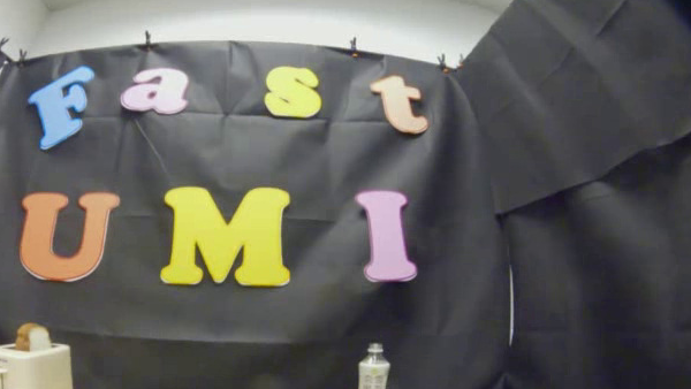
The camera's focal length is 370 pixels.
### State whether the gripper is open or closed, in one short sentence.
The gripper isn't visible in this photo, so I can't tell.

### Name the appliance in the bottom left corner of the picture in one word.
Toaster

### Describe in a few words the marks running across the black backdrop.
Fold lines and creases

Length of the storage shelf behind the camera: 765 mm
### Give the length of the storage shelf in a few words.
765 mm

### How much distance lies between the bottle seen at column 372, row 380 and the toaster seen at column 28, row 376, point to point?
65.2 cm

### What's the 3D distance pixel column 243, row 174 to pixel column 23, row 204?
68.5 cm

